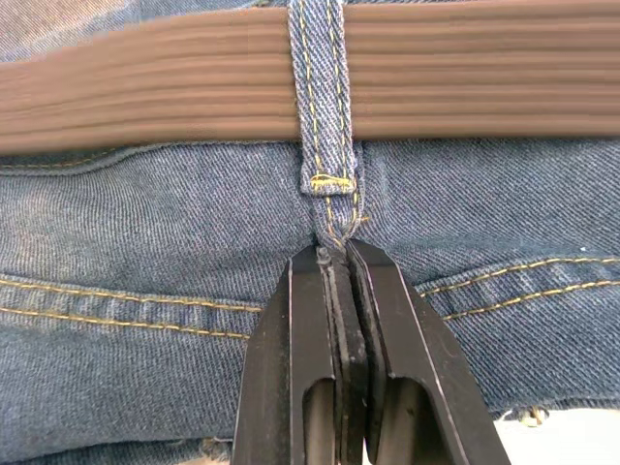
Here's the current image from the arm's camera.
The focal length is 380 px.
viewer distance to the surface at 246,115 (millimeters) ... 98
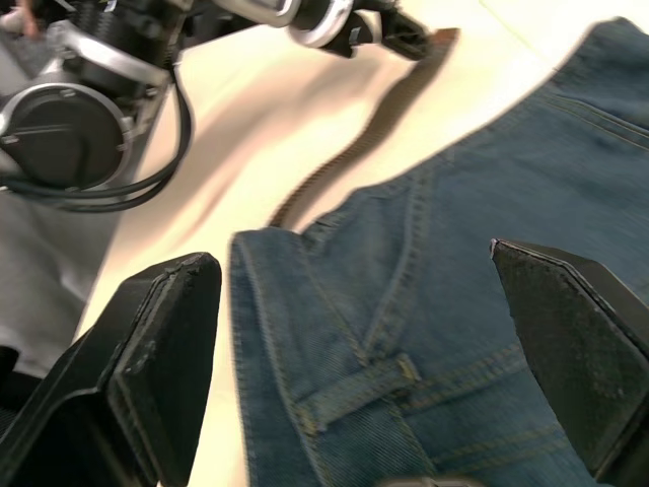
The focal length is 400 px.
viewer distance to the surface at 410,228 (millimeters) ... 260
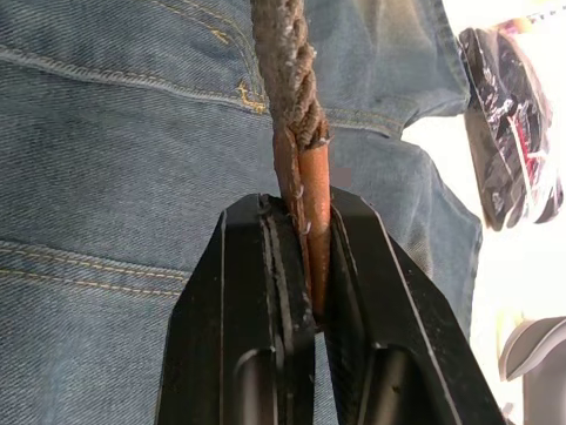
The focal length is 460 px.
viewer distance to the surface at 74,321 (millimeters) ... 145
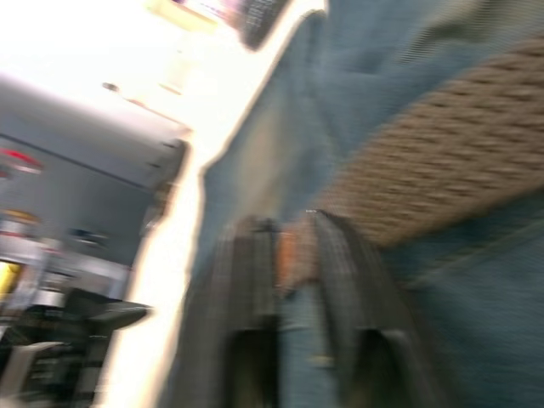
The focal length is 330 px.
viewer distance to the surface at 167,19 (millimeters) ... 573
